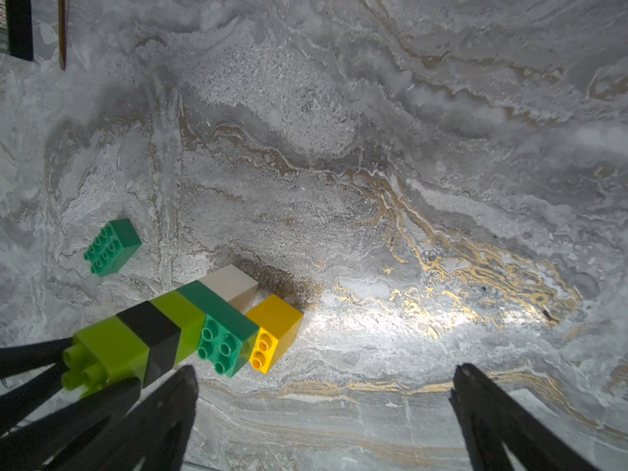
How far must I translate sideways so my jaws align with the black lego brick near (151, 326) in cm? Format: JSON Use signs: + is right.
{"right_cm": -11.0}

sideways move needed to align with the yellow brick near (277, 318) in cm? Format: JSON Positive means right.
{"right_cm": -4.2}

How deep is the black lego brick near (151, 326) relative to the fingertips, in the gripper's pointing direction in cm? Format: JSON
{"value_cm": 5.6}

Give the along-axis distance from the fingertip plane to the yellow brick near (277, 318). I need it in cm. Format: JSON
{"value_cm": 9.0}

